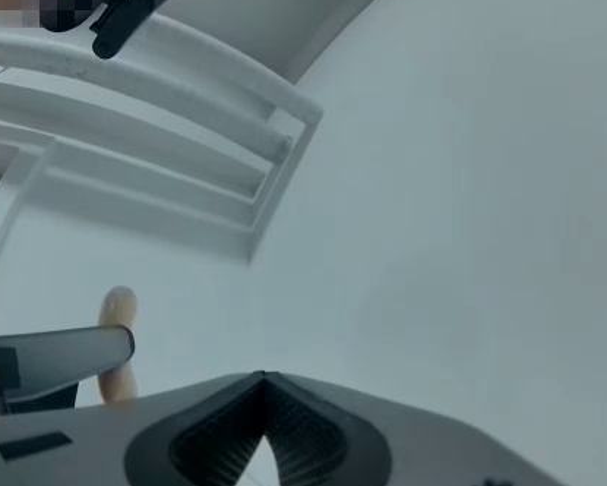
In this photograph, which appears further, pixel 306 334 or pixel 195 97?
pixel 195 97

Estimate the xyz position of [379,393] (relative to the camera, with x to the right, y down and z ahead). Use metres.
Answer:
(0.154, 0.280, 0.364)

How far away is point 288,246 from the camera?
73.9 centimetres

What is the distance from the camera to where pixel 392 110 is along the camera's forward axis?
542 millimetres

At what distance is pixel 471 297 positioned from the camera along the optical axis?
310mm

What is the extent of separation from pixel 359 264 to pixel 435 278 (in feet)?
0.568

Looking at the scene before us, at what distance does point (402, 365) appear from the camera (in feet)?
1.162

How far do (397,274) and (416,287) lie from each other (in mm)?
48

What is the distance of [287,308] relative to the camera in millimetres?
644

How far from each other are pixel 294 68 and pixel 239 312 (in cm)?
187.4

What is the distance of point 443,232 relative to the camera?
1.237 ft

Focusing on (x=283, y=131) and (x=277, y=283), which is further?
(x=283, y=131)

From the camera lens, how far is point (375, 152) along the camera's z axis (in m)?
0.556

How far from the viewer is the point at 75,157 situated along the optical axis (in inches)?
21.84

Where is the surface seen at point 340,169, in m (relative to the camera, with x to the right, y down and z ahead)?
(0.111, -0.218, 0.648)

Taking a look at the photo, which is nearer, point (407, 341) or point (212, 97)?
point (407, 341)

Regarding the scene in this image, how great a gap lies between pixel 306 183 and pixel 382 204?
33.5cm
